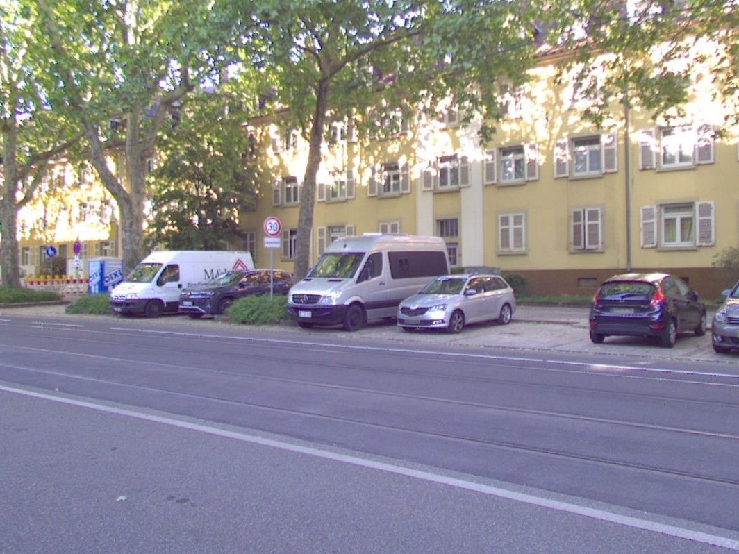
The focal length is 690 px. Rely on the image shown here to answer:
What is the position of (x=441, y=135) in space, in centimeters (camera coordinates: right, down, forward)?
(338, -648, 3226)

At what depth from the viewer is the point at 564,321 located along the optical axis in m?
19.6

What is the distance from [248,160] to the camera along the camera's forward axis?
134 feet

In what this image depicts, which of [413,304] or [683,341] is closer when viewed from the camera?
[683,341]

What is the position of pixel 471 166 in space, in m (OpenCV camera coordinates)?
(4.61, -4.87, 31.24)

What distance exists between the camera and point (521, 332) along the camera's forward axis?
59.3ft

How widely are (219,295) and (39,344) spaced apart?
8.26 meters

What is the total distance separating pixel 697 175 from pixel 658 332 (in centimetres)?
1404

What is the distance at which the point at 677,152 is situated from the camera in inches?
1024

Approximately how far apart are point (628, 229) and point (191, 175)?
879 inches

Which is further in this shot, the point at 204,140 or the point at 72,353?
the point at 204,140

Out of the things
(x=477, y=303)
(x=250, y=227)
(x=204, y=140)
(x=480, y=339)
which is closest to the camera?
(x=480, y=339)

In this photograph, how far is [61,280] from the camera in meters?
49.7

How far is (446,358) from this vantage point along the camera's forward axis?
11.8m

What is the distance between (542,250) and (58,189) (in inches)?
1595

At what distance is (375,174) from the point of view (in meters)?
34.8

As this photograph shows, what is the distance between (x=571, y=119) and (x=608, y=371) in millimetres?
20576

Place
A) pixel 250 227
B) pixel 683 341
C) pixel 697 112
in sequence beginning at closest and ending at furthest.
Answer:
pixel 683 341 → pixel 697 112 → pixel 250 227

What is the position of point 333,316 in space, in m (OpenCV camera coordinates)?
(-0.93, 1.00, 17.94)

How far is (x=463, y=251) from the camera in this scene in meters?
31.5

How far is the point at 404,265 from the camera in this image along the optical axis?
20.4 metres

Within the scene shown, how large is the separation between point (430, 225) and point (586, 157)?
25.9 ft

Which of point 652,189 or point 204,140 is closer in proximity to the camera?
point 652,189
